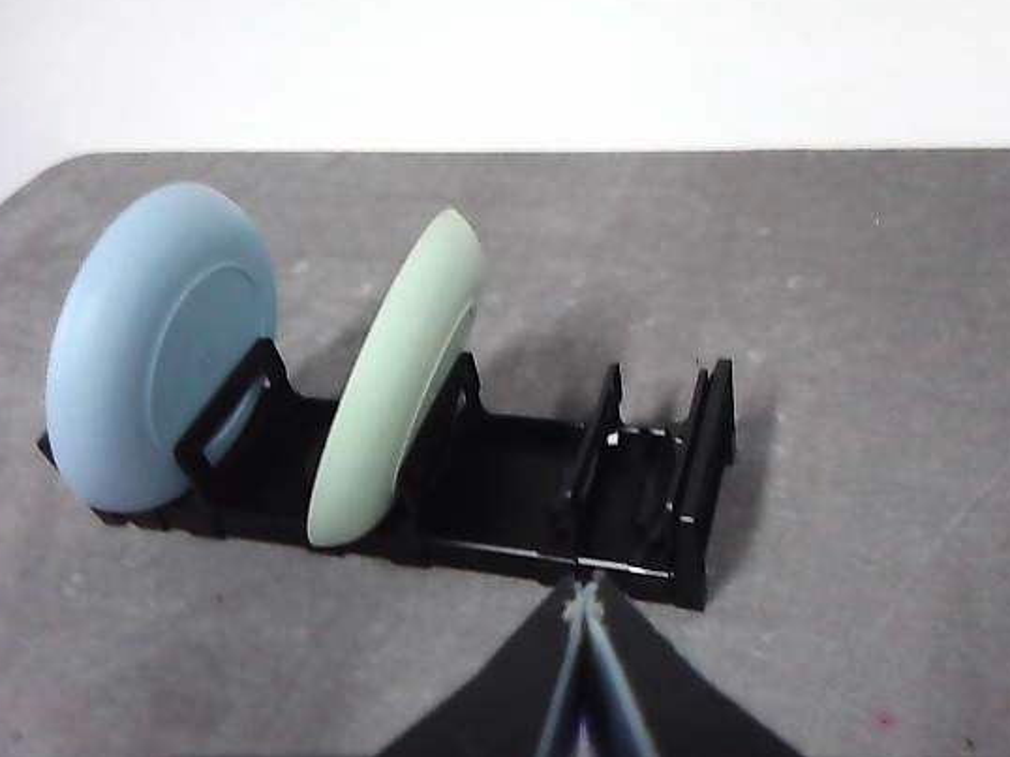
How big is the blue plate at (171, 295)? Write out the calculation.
Real size: about 17.8 cm
Edges: (71, 486), (232, 204)
Size in pixels = sqrt((232 - 71)^2 + (486 - 204)^2) = 325 px
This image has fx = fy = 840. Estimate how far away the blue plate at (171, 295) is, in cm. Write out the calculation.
Depth = focal length * real size / size in pixels = 840 * 17.8 / 325 = 46.0 cm
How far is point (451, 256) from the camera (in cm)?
40.6
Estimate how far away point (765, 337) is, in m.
0.601
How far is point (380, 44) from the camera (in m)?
0.806
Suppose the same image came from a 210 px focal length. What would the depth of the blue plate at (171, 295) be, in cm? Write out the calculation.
Depth = focal length * real size / size in pixels = 210 * 17.8 / 325 = 11.5 cm
